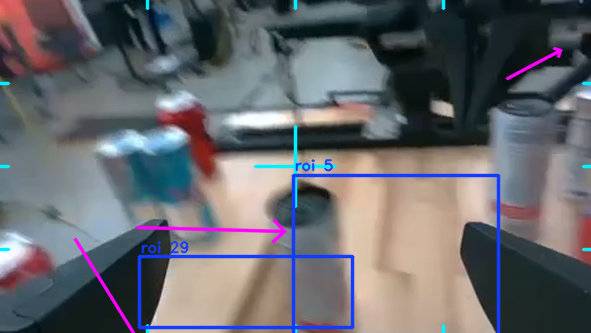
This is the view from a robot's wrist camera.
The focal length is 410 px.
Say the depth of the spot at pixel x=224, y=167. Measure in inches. 25.6 in.
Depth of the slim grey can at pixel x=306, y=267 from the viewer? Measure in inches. 12.8 in.
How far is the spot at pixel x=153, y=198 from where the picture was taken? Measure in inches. 17.8 in.
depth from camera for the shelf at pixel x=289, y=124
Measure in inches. 32.1 in.
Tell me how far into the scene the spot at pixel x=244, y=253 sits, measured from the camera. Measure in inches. 18.0 in.
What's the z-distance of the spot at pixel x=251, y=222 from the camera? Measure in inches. 19.9 in.
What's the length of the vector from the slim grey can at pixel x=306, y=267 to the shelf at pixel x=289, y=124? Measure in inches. 20.4 in.
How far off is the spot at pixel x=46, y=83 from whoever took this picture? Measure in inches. 197.0 in.
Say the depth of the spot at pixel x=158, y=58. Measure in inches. 188.0 in.
